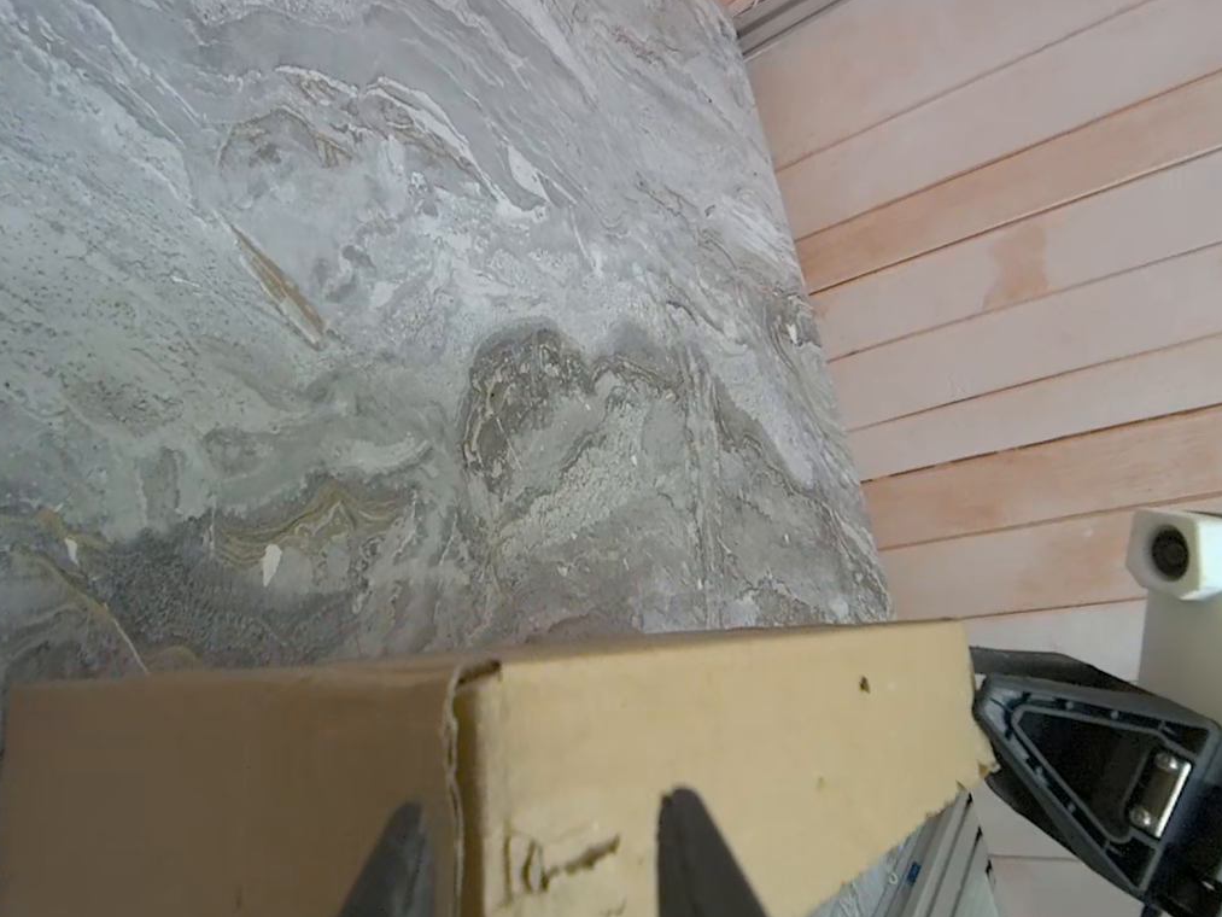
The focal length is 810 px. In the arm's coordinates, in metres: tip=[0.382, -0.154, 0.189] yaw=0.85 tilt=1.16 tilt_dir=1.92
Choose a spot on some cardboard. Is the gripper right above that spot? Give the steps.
Cardboard: at (196, 793)
Spot straight below the gripper: (223, 840)
Offset right in the image ≈ 0.001 m
Offset up in the image ≈ 0.006 m
Image right, in the arm's axes = (cos(yaw), sin(yaw)) = (cos(0.85), sin(0.85)) = (0.660, 0.751)
Image up, in the arm's axes = (-sin(yaw), cos(yaw)) = (-0.751, 0.660)
Move = offset right × image right + offset up × image up = 0.001 × (0.660, 0.751) + 0.006 × (-0.751, 0.660) = (-0.004, 0.005) m
New position = tip + move = (0.382, -0.154) + (-0.004, 0.005) = (0.378, -0.149) m
Length of the move = √((-0.004)² + 0.005²) = 0.006 m
Lined up (within 0.02 m)? 0.006 < 0.02, so yes
